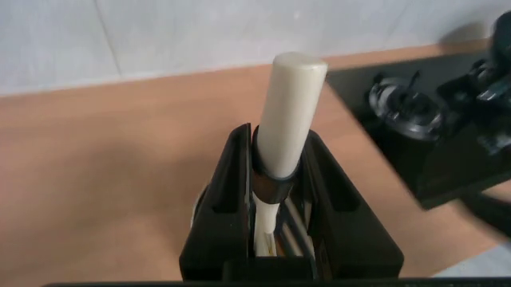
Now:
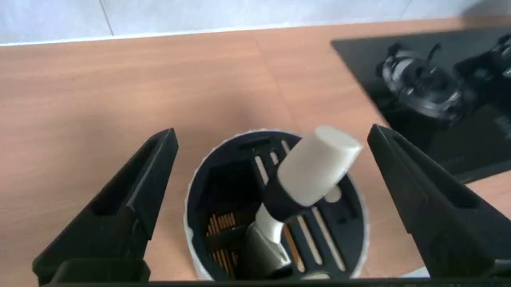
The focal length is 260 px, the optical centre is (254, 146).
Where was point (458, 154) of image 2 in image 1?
[445, 172]
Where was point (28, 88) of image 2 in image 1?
[47, 129]
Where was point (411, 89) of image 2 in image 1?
[396, 114]
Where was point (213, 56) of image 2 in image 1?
[214, 91]
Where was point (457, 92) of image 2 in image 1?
[439, 115]
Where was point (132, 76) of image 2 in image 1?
[140, 114]
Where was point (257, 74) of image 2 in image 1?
[255, 106]
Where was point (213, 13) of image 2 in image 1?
[213, 53]
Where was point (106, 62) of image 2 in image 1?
[117, 102]
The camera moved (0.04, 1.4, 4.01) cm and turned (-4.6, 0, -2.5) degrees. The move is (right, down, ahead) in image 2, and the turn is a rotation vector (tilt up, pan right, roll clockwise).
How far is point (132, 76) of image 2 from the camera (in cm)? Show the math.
Match in image 1: (140, 114)
Lens distortion: small
With the camera's turn undone = (140, 114) rotated by (4.6, 0, 2.5) degrees = (140, 88)
Disparity in y = 88 - 76 = 12 px
Pixels from centre = 88 - 146 = -58 px
Depth = (focal length * move down - pixels from centre * move ahead) / disparity = (260 * 1.4 - (-58) * 4.01) / 12 = (364 - (-232.58)) / 12 = 596.58 / 12 = 49.7 cm
